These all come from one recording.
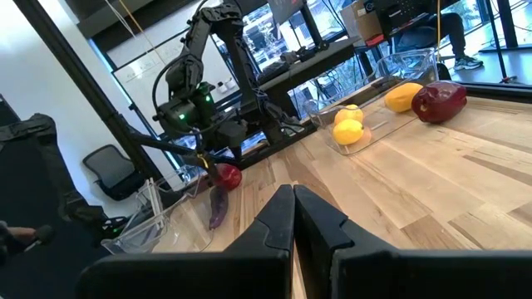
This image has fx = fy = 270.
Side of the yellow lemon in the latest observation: right.
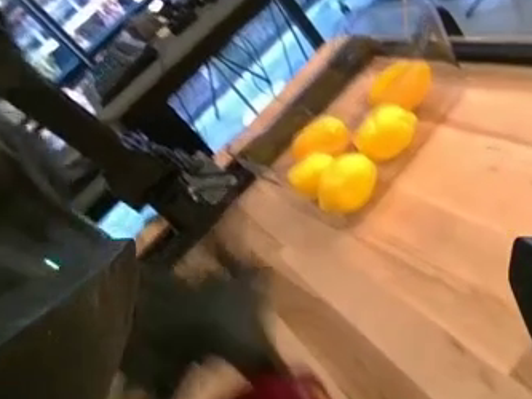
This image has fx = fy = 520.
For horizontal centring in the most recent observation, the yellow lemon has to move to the left.
